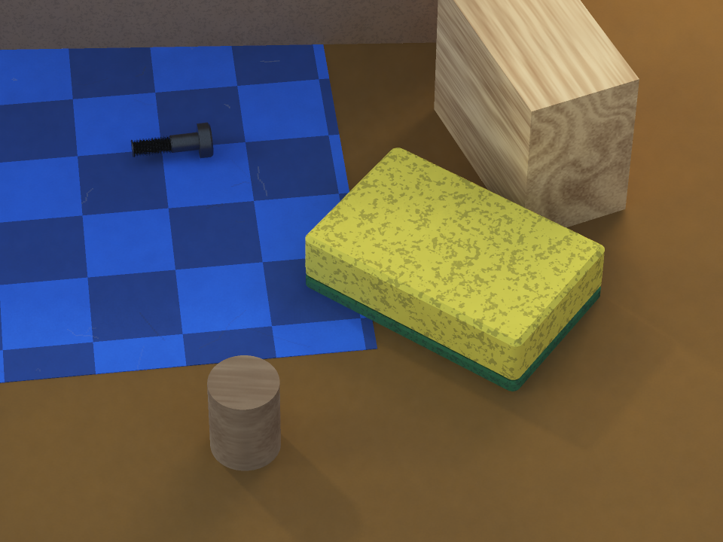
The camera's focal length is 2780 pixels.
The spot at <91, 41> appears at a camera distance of 125.1 cm.
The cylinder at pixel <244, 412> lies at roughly 106.0 cm from the camera.
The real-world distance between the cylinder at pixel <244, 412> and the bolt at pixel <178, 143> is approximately 17.8 cm.
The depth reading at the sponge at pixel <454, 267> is 112.0 cm.
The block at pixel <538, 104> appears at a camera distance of 112.2 cm.
